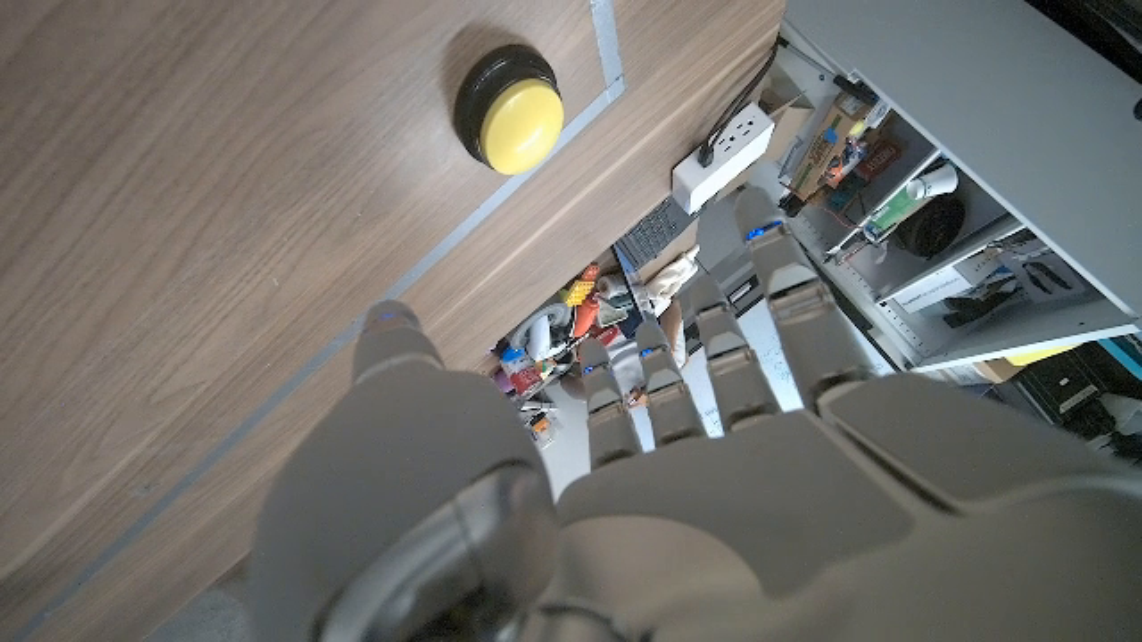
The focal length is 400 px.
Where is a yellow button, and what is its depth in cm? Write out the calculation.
Pixel: (521, 127)
Edge pixels: (487, 160), (554, 93)
Span in the image = √((554 − 487)² + (160 − 93)²) = 95 px
Physical span ≈ 6.7 cm
Depth = focal length × physical span / span in the image = 400 × 6.7 / 95 = 28.2 cm
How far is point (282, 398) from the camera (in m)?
0.433
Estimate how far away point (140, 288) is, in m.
0.256
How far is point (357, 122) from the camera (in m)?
0.258
